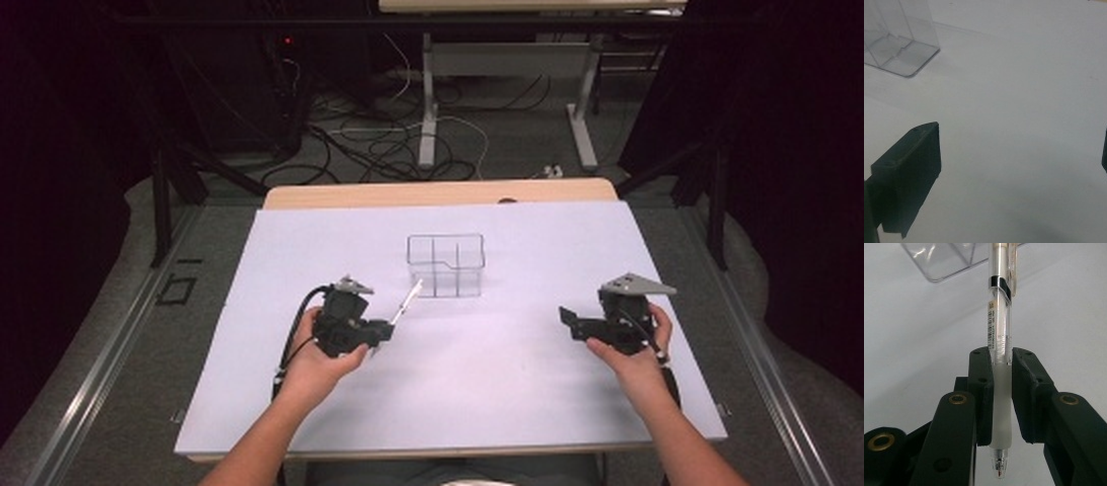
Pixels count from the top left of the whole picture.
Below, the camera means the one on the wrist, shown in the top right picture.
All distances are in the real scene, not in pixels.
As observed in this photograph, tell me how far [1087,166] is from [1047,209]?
4.6 cm

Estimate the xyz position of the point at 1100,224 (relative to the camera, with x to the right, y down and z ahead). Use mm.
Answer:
(74, 66, 136)

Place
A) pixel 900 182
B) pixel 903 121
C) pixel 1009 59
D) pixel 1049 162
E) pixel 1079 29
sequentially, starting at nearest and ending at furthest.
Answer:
pixel 900 182, pixel 1049 162, pixel 903 121, pixel 1009 59, pixel 1079 29

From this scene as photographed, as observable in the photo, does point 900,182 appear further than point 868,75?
No

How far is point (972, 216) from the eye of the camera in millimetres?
148

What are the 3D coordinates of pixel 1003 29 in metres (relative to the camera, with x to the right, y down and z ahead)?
(0.023, -0.118, 0.283)

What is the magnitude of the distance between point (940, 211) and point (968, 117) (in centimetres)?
8.3

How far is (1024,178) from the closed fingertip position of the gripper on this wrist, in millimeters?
61

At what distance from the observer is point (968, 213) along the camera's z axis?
14.9cm

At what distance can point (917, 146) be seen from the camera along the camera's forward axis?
0.257ft

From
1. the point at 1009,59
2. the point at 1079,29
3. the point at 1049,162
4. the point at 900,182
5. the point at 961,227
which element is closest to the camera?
the point at 900,182

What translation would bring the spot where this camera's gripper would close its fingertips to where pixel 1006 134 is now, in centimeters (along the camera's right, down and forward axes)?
(0.1, 0.4, 7.4)

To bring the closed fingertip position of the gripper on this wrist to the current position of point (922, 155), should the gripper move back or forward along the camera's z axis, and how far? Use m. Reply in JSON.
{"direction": "back", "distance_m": 0.030}

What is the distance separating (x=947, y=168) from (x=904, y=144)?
9.6 centimetres

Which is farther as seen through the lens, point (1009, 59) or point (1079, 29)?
point (1079, 29)

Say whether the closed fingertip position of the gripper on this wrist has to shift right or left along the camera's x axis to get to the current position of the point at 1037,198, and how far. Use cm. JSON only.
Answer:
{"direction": "right", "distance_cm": 1.9}

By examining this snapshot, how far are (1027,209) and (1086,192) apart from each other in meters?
0.043

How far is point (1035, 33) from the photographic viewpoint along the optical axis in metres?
0.272

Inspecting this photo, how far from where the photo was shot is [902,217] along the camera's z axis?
0.229ft

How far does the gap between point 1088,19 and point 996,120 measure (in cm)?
20.5

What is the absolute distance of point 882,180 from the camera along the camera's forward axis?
66 mm

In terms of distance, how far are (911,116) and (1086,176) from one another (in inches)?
6.19

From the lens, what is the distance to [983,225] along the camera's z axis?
5.65 inches

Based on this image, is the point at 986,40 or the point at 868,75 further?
the point at 986,40

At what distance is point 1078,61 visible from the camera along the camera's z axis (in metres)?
0.233

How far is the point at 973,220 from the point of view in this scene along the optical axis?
146mm

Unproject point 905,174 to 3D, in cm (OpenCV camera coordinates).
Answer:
(-2.5, 1.7, 7.1)
